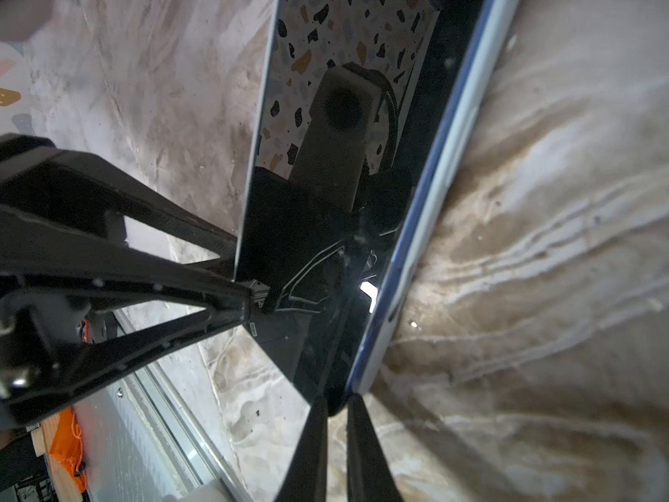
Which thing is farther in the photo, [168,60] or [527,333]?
[168,60]

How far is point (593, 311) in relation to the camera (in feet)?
0.208

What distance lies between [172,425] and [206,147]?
21.5 centimetres

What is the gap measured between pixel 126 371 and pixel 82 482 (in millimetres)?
726

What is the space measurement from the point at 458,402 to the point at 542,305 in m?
0.037

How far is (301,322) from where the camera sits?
107 millimetres

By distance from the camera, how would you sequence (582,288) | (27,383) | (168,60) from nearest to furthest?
(582,288) < (27,383) < (168,60)

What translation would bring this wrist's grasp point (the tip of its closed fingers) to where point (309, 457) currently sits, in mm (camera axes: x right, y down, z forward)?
(-6, -4, -27)

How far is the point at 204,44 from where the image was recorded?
14.0cm

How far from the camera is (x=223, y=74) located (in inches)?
5.25

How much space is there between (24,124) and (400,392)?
697 millimetres

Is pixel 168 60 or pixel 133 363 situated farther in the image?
pixel 168 60

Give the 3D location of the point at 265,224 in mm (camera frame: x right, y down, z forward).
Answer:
(-27, -10, 112)

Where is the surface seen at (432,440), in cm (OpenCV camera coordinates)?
(3.2, 5.8, 9.3)

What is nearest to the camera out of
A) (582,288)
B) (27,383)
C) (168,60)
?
(582,288)

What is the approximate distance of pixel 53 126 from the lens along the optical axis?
351mm

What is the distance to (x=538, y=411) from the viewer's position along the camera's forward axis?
73 mm

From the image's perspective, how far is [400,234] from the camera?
0.264ft

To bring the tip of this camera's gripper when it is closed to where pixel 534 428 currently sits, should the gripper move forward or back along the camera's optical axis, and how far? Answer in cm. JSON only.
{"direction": "back", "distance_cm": 2.1}

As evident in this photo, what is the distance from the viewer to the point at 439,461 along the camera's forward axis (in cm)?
9.2

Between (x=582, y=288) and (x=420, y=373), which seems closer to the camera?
(x=582, y=288)

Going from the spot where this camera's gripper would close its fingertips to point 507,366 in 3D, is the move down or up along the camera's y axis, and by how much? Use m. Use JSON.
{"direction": "up", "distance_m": 0.020}

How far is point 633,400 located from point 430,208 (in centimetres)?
6.0

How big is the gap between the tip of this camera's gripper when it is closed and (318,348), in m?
0.019

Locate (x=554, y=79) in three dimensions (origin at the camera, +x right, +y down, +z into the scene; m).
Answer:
(0.049, -0.036, 0.062)

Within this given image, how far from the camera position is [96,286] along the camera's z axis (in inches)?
3.34
